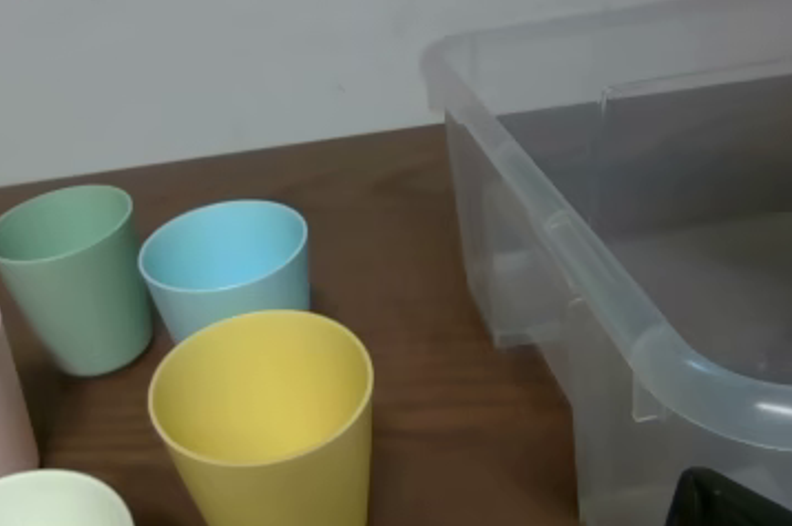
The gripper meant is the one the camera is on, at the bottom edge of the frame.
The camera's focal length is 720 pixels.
Input: What lateral offset do the fingertips have to make up to be aligned with the yellow cup at (262,387)?
Output: Left by 18 mm
Input: Along the gripper's forward direction, how far do the fingertips have left to the container at (653,146)?
Output: 306 mm
Input: For the next grasp on the container at (653,146), shift left or shift right?
Output: Right
